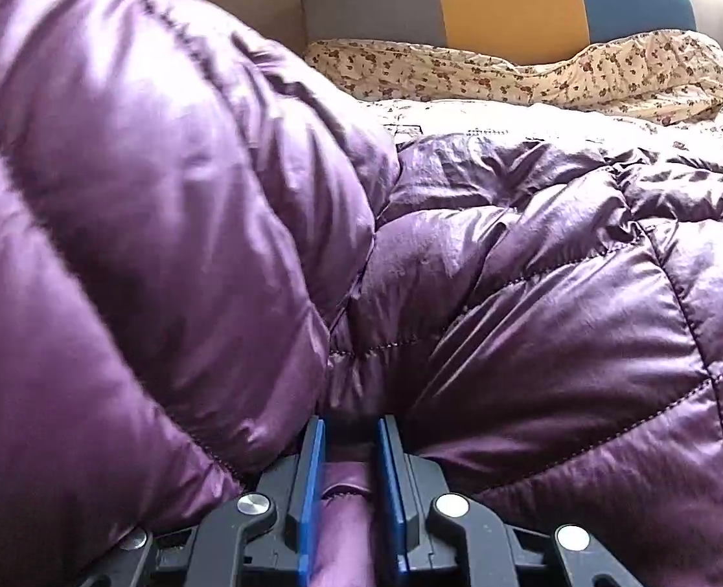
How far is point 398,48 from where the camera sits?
0.92m

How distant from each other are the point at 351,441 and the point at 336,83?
1099mm

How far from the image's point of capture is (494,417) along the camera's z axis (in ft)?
0.35

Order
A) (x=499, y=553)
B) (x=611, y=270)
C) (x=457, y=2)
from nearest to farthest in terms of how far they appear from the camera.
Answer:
1. (x=499, y=553)
2. (x=611, y=270)
3. (x=457, y=2)

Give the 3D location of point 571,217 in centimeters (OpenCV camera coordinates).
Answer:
(7.5, -2.9, 12.9)

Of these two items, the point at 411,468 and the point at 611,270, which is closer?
the point at 411,468

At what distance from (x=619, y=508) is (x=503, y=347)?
5.6 centimetres

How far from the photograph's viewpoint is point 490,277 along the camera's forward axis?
12.6cm

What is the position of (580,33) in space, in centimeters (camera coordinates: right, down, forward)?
(58.1, -71.2, 79.6)

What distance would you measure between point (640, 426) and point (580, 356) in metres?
0.03

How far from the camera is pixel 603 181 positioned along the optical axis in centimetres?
14.5

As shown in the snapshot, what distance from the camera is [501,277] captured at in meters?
0.13

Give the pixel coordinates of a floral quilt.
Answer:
(574, 122)

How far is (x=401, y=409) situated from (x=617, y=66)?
3.722 ft

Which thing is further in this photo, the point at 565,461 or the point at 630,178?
the point at 630,178

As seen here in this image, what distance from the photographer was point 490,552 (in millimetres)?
57

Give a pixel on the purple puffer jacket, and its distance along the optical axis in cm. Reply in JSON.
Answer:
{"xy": [541, 290], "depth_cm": 11.5}

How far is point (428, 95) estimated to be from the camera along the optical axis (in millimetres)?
968

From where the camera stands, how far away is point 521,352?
107mm
